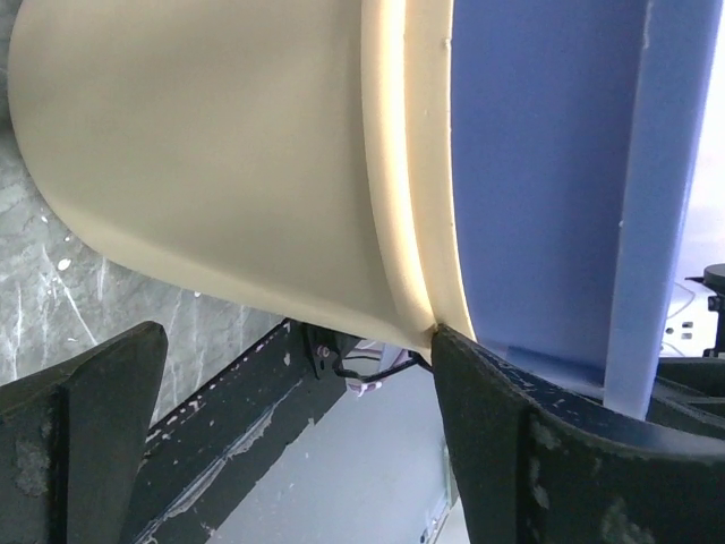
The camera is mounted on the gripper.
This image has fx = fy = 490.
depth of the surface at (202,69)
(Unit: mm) Approx. 135 millimeters.
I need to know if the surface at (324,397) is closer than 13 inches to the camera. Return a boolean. False
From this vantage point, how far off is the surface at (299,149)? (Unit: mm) Approx. 126 millimeters.
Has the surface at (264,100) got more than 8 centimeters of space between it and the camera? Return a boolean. True
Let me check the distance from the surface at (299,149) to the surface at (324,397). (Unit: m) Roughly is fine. Approx. 0.43 meters.
